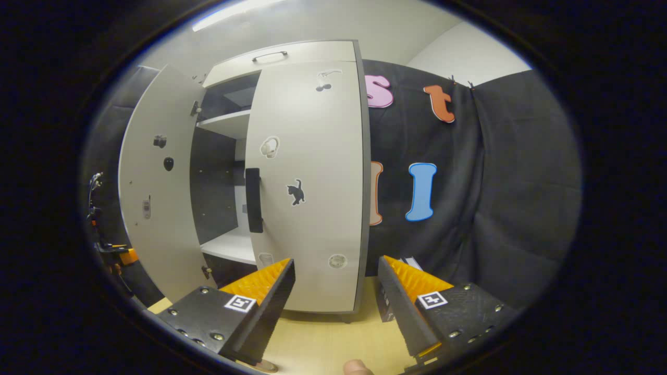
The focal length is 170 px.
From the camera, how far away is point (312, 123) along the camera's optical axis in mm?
338

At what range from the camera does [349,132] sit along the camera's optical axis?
336 millimetres

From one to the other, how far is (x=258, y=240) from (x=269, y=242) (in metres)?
0.027

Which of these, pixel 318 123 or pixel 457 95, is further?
pixel 457 95

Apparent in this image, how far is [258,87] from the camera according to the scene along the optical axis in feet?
1.069

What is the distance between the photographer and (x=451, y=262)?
29.03 inches

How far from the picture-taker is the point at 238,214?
25.87 inches

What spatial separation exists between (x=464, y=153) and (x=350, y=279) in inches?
32.97

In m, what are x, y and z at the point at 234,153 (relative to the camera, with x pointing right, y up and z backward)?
(-0.441, 0.186, -0.628)

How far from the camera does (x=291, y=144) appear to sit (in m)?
0.341

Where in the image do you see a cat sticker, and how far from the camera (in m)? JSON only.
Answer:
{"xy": [296, 192], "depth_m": 0.347}

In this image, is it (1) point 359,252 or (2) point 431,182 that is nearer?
(1) point 359,252

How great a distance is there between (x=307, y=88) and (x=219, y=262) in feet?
2.304

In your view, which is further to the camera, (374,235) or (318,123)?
(374,235)

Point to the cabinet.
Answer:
(292, 52)

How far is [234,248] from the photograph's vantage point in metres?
0.433

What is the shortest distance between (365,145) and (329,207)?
0.549 feet

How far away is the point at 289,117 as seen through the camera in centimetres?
33.7

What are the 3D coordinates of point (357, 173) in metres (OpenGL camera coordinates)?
(0.048, 0.041, -0.344)
